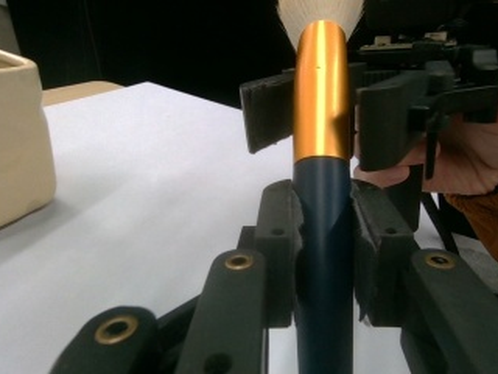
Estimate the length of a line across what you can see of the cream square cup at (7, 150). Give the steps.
Actual size ≈ 11.5 cm
Endpoints: (7, 53), (7, 223)
Size in the image = 223 - 53 = 170 px
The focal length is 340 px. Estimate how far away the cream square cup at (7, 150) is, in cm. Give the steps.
Distance = focal length · actual size / size in the image = 340 · 11.5 / 170 = 23.0 cm
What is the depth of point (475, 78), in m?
0.132
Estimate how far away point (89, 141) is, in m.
0.367
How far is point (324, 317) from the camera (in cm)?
7.8
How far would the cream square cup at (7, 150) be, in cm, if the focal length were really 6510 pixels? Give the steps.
Distance = focal length · actual size / size in the image = 6510 · 11.5 / 170 = 440.4 cm
